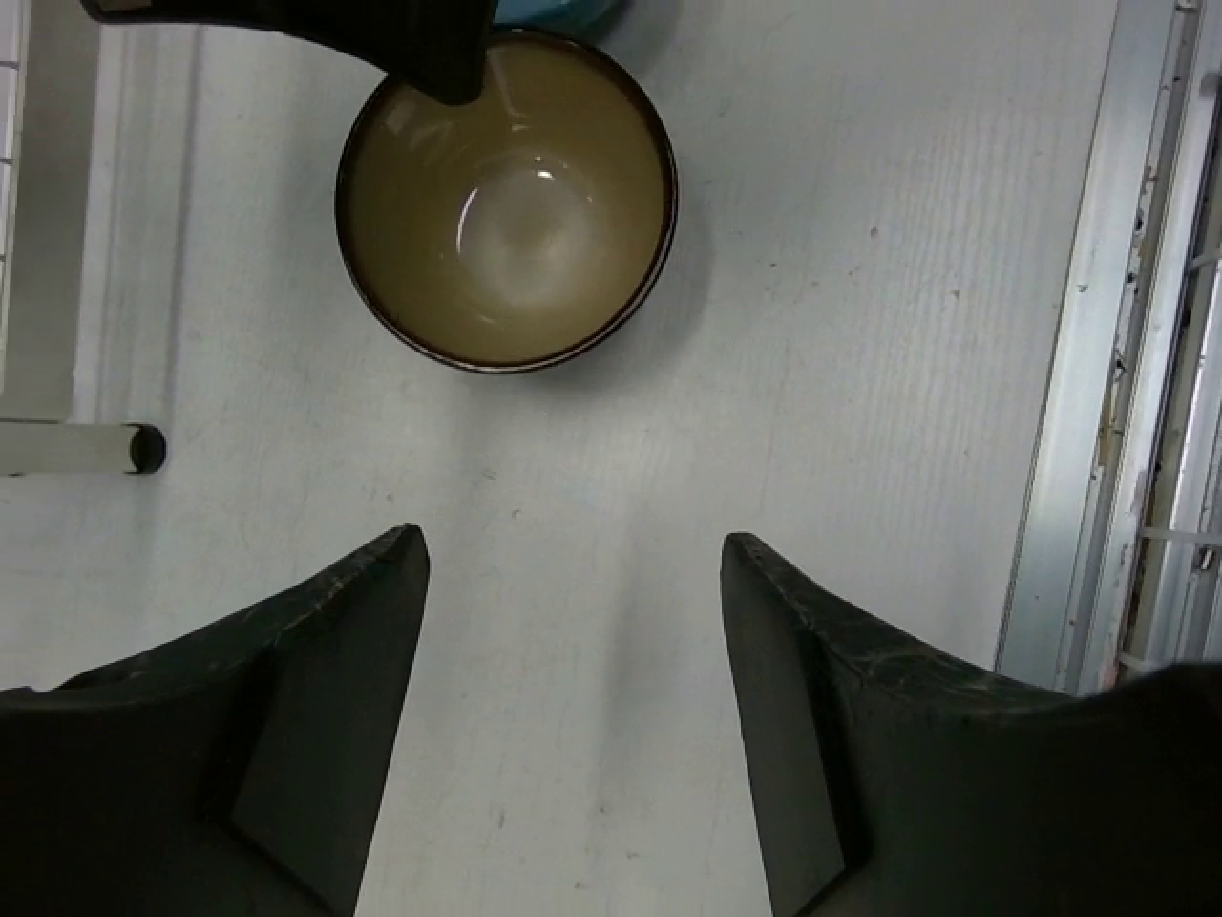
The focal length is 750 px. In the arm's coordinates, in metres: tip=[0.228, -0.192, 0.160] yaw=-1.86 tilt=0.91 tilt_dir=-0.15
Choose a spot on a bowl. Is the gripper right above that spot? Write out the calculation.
Bowl: pixel (506, 220)
Where the gripper would land: (653, 513)
Offset right in the image ≈ -0.055 m
Offset up in the image ≈ 0.113 m
Image right, in the arm's axes = (cos(yaw), sin(yaw)) = (cos(-1.86), sin(-1.86)) = (-0.285, -0.958)
Image up, in the arm's axes = (-sin(yaw), cos(yaw)) = (0.958, -0.285)
Move = offset right * image right + offset up * image up = -0.055 * (-0.285, -0.958) + 0.113 * (0.958, -0.285) = (0.124, 0.020) m
Target = tip + move = (0.228, -0.192) + (0.124, 0.020) = (0.352, -0.172) m
Distance to move = sqrt(0.124^2 + 0.020^2) = 0.126 m
Lined up (within 0.02 m)? 0.126 >= 0.02, so no
